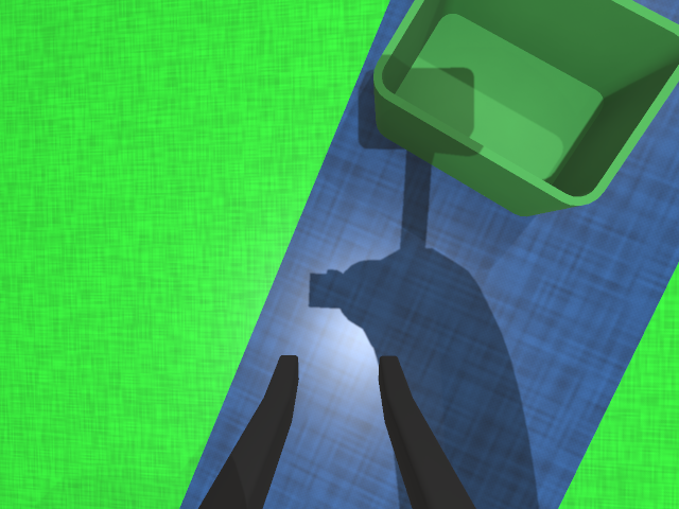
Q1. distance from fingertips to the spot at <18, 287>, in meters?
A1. 0.285 m

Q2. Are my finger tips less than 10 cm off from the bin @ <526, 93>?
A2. nope

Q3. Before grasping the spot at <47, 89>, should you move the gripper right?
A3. nope

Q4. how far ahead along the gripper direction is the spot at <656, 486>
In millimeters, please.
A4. 50 mm

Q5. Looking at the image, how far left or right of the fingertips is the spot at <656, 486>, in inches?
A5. 8.1 in right

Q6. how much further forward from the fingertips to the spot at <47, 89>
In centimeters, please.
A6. 17.9 cm

